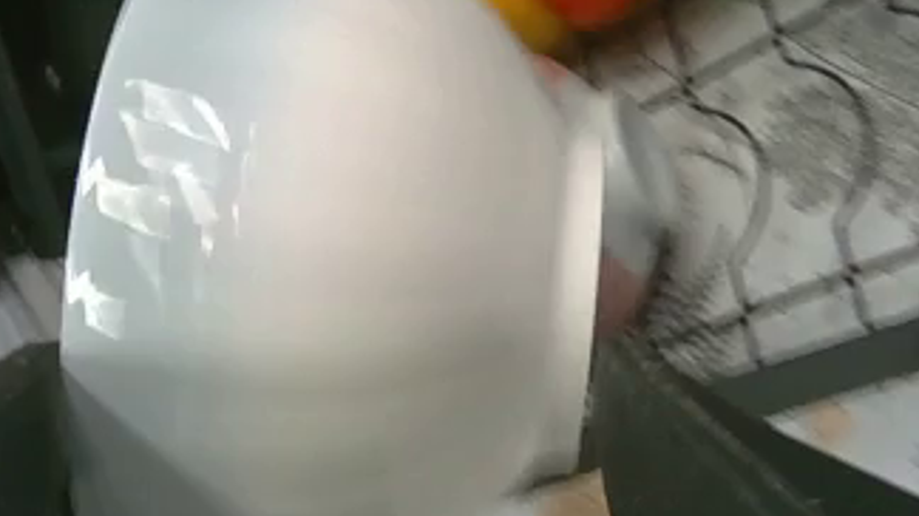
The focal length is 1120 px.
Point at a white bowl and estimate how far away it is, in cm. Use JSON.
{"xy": [330, 276], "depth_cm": 13.3}
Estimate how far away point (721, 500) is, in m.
0.101
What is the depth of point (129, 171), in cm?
13.3
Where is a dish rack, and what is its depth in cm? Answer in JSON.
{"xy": [897, 211], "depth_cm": 35.3}
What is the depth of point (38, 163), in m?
0.230
